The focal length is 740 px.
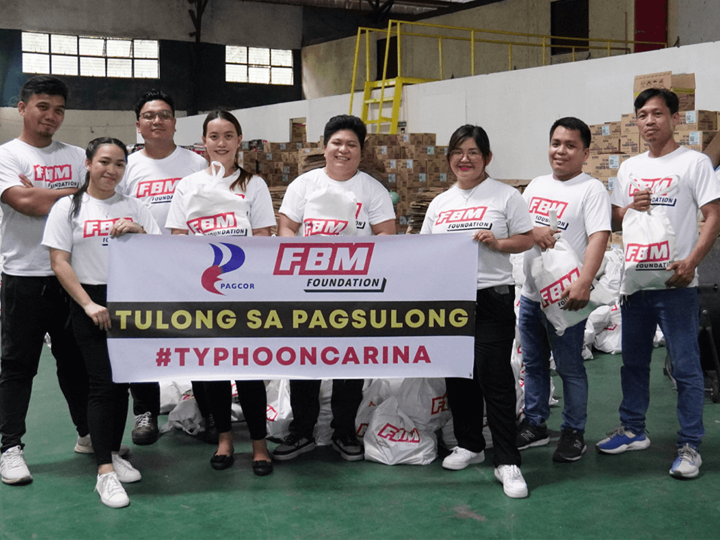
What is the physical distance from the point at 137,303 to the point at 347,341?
932 millimetres

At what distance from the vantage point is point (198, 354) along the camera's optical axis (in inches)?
129

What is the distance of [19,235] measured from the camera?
332cm

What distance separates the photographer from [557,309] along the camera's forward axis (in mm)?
3418

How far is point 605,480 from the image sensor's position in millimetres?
3379

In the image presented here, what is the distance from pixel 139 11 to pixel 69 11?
180 cm

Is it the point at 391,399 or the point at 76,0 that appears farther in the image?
the point at 76,0

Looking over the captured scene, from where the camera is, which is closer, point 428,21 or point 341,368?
point 341,368

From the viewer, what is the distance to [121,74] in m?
20.5

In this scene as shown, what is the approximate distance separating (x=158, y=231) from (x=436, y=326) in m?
1.32

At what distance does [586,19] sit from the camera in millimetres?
16438

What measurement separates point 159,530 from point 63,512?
0.46 metres

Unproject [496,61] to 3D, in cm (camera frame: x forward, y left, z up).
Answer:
(1807, -330, 506)

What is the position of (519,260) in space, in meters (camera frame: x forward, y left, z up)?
(5.95, -1.27, 0.07)

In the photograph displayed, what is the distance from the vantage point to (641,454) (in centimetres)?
372

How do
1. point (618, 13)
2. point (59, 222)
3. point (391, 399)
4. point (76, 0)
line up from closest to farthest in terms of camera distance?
point (59, 222)
point (391, 399)
point (618, 13)
point (76, 0)

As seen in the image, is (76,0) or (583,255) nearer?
(583,255)

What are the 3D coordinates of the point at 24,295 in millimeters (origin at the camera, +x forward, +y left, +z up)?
(3302, 1497, -113)

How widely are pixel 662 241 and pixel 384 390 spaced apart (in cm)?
153

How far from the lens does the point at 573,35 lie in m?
16.7

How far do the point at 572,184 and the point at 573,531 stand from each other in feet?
5.02

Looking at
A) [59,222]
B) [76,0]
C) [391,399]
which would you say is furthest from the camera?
[76,0]

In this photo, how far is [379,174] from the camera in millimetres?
10606
